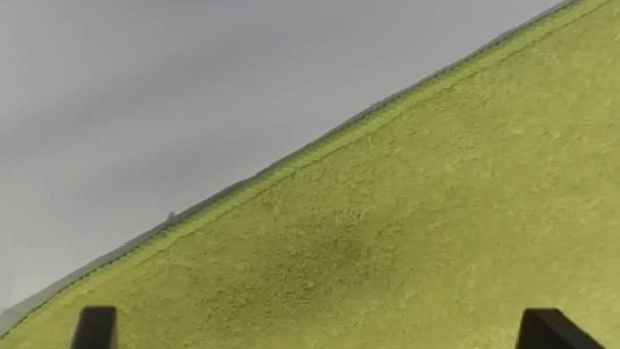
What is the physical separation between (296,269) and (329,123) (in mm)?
60

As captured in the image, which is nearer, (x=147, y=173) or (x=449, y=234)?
(x=147, y=173)

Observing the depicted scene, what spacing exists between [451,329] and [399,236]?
0.05 metres

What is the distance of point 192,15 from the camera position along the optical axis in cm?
25.5

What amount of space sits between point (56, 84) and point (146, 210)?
0.06 m

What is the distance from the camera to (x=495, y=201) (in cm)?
31.0

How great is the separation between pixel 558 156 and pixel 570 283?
5.9cm

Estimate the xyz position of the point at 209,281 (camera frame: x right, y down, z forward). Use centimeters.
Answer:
(-4.0, 4.3, 29.2)

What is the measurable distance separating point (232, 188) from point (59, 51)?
0.08 m

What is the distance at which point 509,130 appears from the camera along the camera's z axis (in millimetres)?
301

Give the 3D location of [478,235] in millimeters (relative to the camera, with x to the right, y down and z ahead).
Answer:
(66, 25, 314)

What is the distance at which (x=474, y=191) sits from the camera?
0.31 meters

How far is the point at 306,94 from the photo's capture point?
10.92 inches

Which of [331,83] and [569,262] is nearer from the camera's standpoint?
[331,83]

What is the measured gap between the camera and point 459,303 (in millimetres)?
324

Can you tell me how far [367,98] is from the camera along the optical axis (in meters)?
0.28

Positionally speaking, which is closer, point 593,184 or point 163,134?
point 163,134

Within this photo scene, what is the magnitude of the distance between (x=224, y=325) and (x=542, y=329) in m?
0.17

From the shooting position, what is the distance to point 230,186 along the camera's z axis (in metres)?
0.28

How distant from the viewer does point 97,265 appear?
0.917ft

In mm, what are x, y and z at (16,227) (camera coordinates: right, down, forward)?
(-110, 20, 266)
